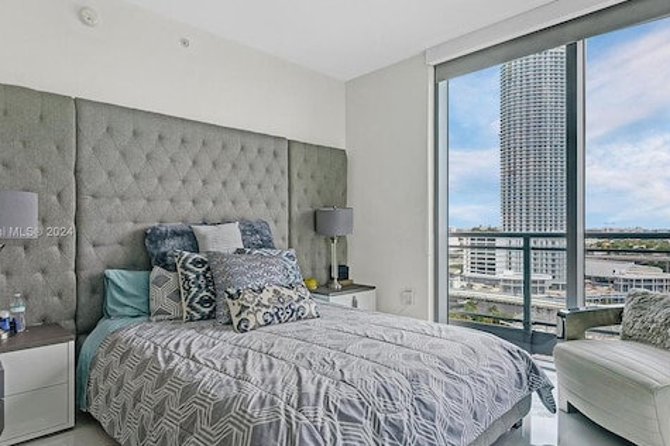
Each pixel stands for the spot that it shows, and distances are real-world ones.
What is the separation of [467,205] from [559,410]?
2.01m

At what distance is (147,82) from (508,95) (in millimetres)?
3032

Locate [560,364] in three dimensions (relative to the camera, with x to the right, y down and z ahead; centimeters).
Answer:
(133, 83, 236)

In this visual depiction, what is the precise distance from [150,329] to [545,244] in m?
3.26

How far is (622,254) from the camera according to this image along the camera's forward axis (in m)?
3.21

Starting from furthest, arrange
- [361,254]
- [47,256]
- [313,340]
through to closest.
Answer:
[361,254]
[47,256]
[313,340]

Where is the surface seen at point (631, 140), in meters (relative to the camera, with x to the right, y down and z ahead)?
(2.28, -0.63, 3.11)

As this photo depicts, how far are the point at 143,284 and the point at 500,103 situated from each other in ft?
11.0

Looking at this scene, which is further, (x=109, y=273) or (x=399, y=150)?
(x=399, y=150)

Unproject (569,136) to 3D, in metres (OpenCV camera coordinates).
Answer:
(1.72, -0.63, 2.98)

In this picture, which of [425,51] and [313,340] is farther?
[425,51]

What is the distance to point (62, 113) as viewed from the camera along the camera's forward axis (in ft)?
8.45

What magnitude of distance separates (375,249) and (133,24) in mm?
2712

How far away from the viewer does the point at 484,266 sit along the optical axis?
4.15 m

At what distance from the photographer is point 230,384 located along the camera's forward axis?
4.85 feet

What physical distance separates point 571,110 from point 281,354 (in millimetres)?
2687

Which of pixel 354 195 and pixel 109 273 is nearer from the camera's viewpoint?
pixel 109 273

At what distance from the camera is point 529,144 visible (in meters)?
3.60

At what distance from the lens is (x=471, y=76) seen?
3822mm

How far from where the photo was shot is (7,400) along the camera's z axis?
2.08m

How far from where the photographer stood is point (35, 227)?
89.6 inches

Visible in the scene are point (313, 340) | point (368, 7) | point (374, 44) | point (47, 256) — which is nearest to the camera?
point (313, 340)

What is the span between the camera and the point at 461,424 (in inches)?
64.2
